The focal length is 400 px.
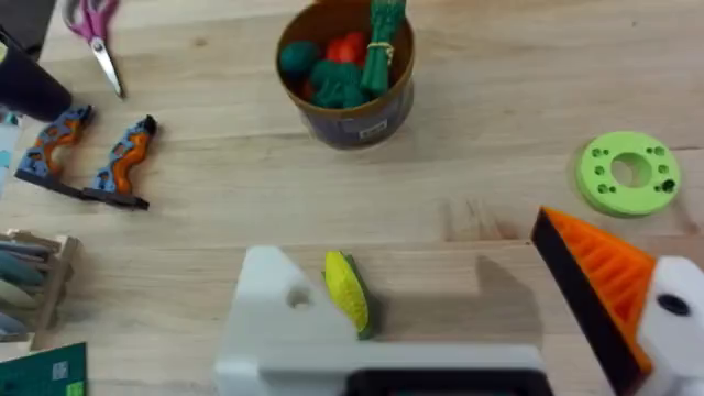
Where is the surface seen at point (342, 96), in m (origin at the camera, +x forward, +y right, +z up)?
(0.386, -0.006, 0.102)

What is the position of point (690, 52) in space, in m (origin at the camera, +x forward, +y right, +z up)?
(0.446, 0.380, 0.167)

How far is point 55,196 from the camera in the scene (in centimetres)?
50.5

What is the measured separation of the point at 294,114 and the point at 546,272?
330mm

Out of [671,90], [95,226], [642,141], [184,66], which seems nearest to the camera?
[642,141]

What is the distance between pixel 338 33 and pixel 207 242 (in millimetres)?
277

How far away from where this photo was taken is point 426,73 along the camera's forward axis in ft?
1.59

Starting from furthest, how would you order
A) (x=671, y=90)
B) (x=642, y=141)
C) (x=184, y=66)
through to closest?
(x=184, y=66) → (x=671, y=90) → (x=642, y=141)

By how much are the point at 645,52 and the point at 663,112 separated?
0.257 ft

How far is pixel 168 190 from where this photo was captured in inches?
19.05

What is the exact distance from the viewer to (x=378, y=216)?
437 millimetres

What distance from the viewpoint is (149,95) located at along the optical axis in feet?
1.75

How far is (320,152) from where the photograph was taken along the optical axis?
18.55 inches

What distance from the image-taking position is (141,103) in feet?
1.74

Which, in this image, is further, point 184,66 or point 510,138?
point 184,66

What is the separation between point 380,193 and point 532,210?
160mm

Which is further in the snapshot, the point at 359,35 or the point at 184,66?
the point at 184,66

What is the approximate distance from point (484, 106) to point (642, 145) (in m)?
0.16

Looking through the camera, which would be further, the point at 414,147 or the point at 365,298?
the point at 414,147

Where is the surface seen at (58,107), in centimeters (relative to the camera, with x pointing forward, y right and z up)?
(53.5, -38.8, 12.7)

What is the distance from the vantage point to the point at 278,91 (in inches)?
19.91

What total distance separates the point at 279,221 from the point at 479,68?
11.64 inches

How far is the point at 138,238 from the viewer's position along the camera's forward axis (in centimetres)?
47.0
